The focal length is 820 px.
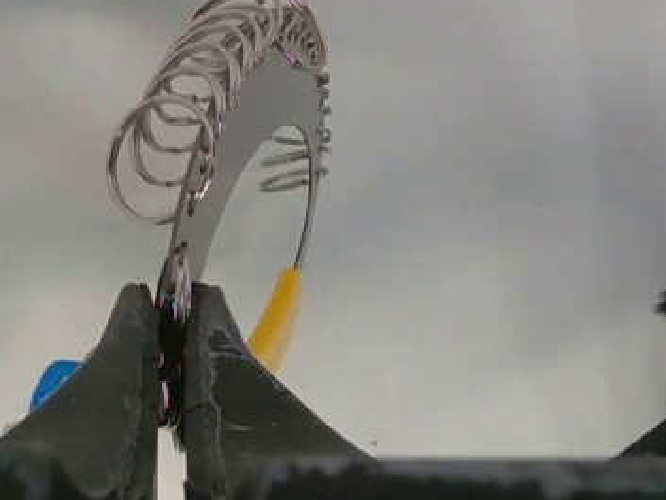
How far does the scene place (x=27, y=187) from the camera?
0.21 metres

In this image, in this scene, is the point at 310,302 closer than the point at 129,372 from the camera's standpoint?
No

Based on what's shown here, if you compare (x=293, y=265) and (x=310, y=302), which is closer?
(x=293, y=265)

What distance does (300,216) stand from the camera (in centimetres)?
28.9

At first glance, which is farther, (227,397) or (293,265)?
(293,265)

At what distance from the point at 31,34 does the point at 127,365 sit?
0.15 metres

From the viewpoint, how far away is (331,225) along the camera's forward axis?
0.30 m

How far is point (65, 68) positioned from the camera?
221 mm

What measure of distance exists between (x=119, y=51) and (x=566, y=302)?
26.7cm

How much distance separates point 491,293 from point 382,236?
2.99 inches

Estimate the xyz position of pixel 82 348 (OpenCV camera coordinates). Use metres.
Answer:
(-0.071, 0.028, 0.224)

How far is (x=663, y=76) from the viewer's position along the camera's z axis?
1.665 feet

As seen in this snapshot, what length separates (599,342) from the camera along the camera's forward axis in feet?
1.45

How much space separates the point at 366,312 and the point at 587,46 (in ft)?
0.72

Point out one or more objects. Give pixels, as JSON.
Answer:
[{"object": "keyring", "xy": [233, 108]}]

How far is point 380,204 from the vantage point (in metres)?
0.32

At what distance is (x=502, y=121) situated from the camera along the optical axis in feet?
1.26

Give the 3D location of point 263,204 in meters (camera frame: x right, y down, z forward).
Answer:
(-0.024, -0.015, 0.275)
